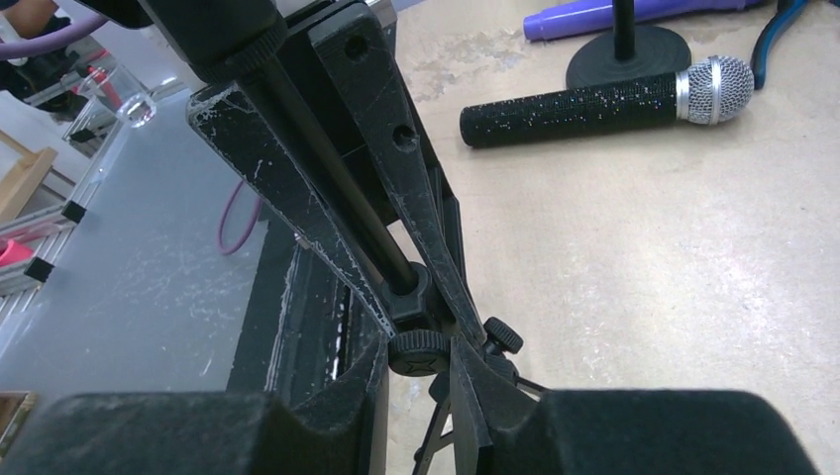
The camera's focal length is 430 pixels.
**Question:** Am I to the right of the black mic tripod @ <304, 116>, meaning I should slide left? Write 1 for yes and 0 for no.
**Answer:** 1

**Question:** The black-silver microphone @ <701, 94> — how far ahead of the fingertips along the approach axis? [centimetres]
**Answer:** approx. 22.4 cm

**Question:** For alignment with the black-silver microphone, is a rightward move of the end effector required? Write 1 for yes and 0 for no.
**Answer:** 1

